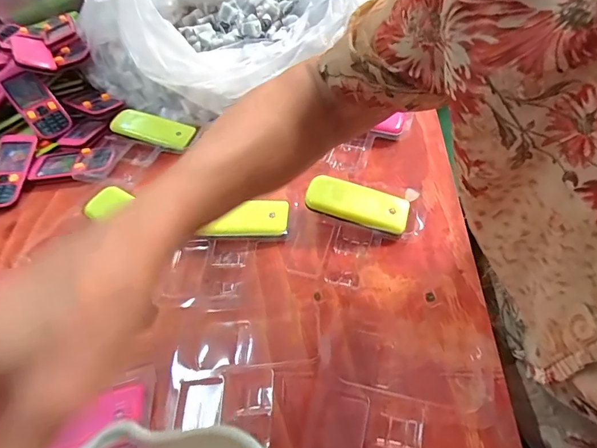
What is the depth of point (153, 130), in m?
0.509
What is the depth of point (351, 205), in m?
0.392
